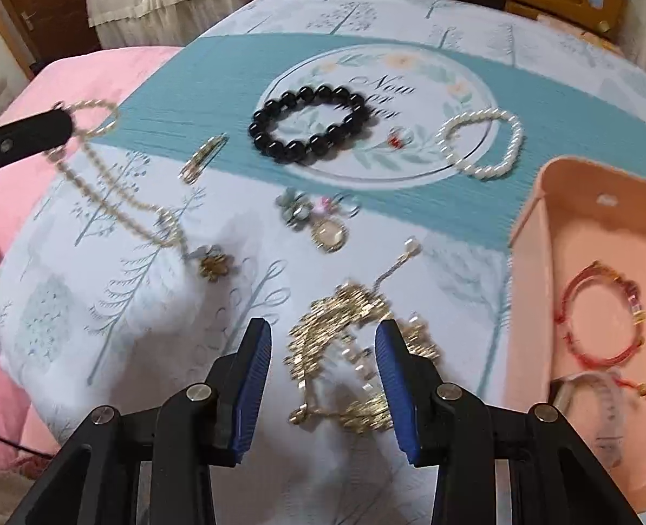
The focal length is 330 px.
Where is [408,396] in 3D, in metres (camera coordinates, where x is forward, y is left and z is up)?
(0.079, -0.022, -0.035)

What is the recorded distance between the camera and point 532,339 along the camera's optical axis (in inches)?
4.70

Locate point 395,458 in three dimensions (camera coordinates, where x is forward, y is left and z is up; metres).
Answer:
(0.135, -0.034, -0.093)

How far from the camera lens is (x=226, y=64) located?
32.7cm

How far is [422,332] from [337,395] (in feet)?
0.17

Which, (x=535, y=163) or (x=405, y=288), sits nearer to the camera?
(x=405, y=288)

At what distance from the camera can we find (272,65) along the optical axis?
0.30 meters

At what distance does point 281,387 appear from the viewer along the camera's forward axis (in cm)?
16.0

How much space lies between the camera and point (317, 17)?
0.36 m

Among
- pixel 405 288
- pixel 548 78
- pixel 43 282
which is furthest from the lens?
pixel 548 78

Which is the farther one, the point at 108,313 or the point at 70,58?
the point at 70,58

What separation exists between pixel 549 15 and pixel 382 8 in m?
0.70

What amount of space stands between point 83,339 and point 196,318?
0.10m

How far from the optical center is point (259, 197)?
0.717ft

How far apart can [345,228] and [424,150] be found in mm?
85

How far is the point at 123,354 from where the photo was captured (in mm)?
180

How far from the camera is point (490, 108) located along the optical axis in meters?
0.23

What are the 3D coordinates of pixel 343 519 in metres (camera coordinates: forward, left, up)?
(0.124, -0.010, -0.124)

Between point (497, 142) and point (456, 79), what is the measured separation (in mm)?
89

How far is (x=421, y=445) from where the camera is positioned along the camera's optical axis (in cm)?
6.6

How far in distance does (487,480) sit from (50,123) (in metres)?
0.20

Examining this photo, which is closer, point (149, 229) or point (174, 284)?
point (174, 284)

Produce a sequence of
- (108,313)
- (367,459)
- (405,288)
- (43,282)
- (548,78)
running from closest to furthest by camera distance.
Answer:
(367,459) < (405,288) < (108,313) < (43,282) < (548,78)
